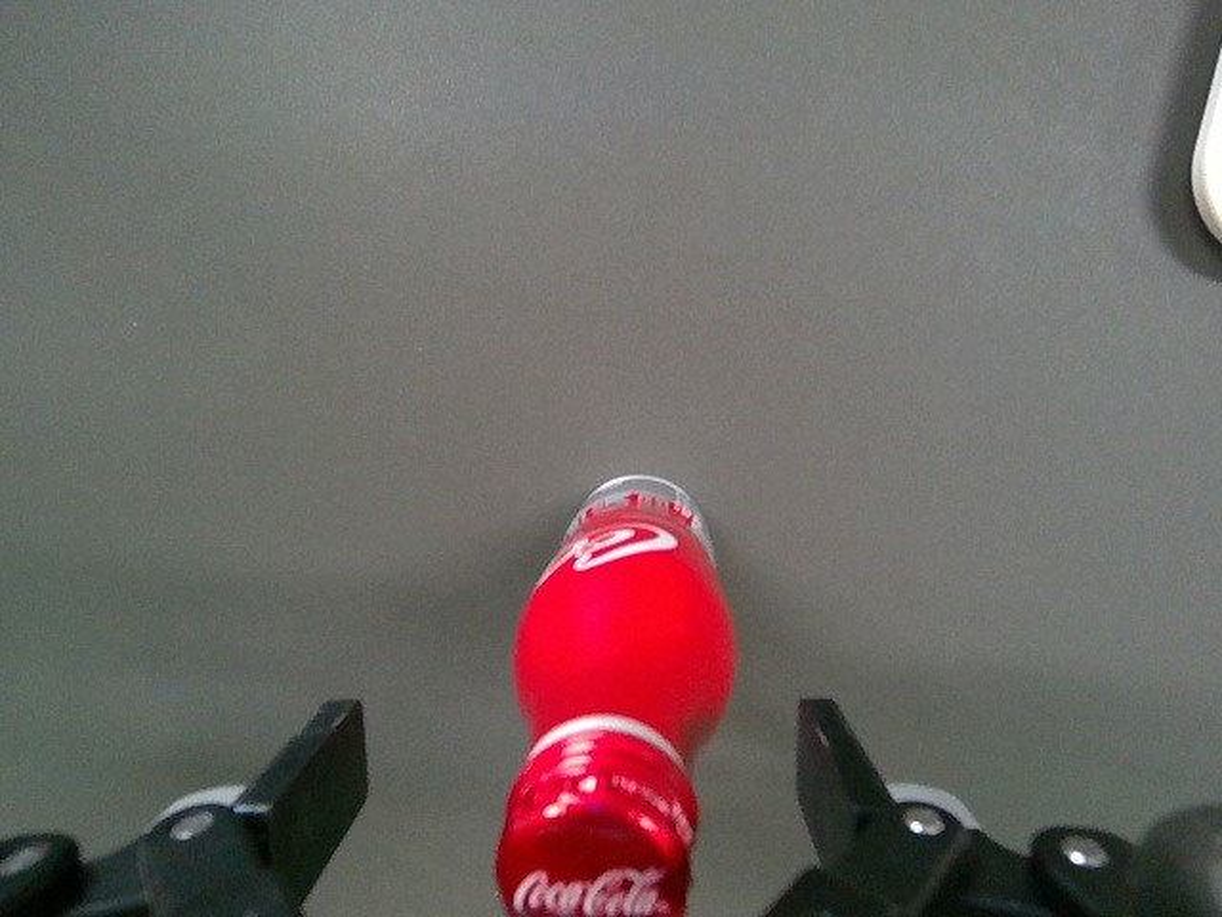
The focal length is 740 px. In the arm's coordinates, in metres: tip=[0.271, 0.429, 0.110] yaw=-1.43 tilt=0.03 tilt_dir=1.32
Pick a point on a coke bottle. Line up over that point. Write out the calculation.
Coke bottle: pixel (627, 658)
Where the gripper would land: (573, 712)
Offset right in the picture ~ 0.012 m
Offset up in the picture ~ 0.018 m
Picture right, in the arm's axes = (cos(yaw), sin(yaw)) = (cos(-1.43), sin(-1.43)) = (0.140, -0.990)
Picture up, in the arm's axes = (-sin(yaw), cos(yaw)) = (0.990, 0.140)
Move = offset right * picture right + offset up * picture up = 0.012 * (0.140, -0.990) + 0.018 * (0.990, 0.140) = (0.019, -0.009) m
Target = tip + move = (0.271, 0.429) + (0.019, -0.009) = (0.290, 0.420) m
Distance to move = sqrt(0.019**2 + (-0.009)**2) = 0.021 m
Lined up already (within 0.02 m)? 0.021 >= 0.02, so no
